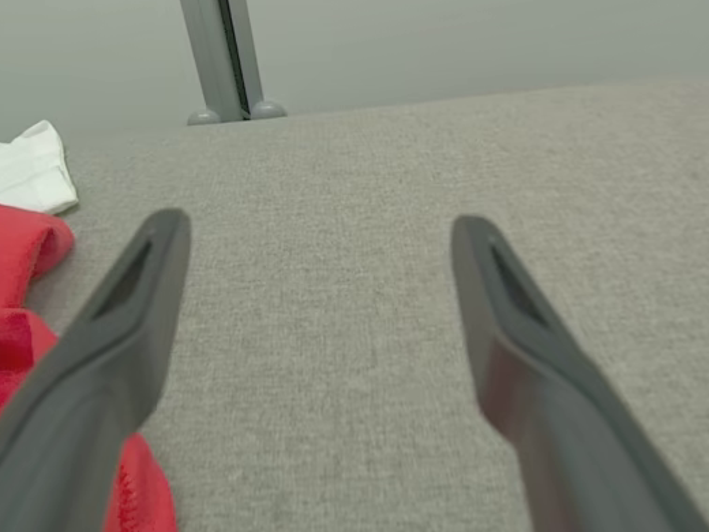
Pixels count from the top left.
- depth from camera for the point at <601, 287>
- roughly 9.8 inches
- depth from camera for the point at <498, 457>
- roughly 7.8 inches
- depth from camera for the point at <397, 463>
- roughly 7.9 inches
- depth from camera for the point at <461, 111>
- roughly 15.5 inches
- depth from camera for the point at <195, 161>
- roughly 14.4 inches
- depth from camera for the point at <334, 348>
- roughly 9.3 inches
